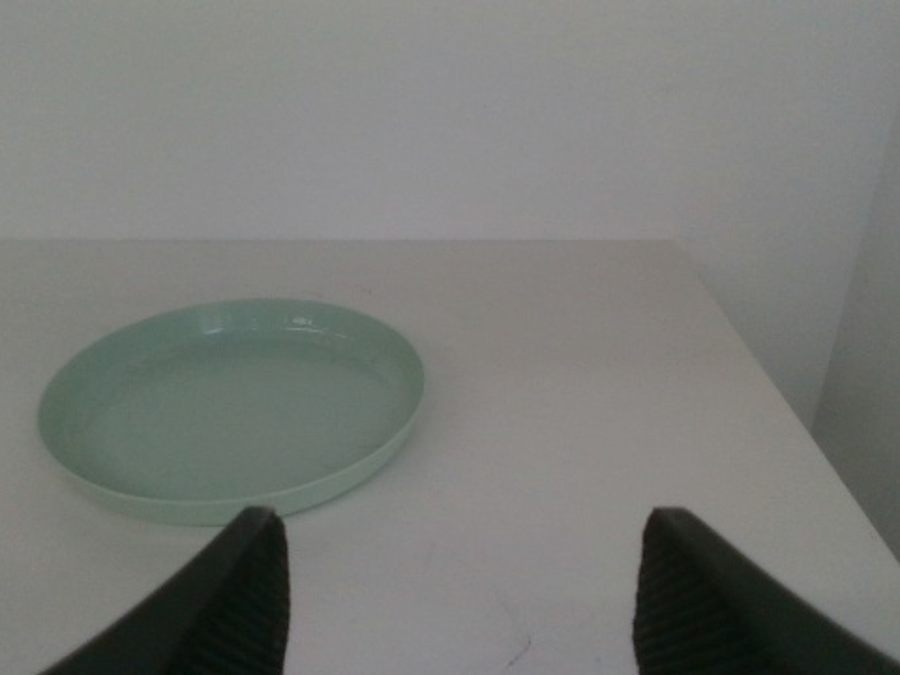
Determine the axial distance between the fingertips and the green bowl at 233,405. Give it in cm. Use a full sentence.
The remaining forward travel before the fingers are even with the green bowl at 233,405 is 30.5 centimeters.
With respect to the gripper, is the green bowl at 233,405 located on the left or on the right? Use a full sentence.
With the gripper as reference, the green bowl at 233,405 sits to the left.
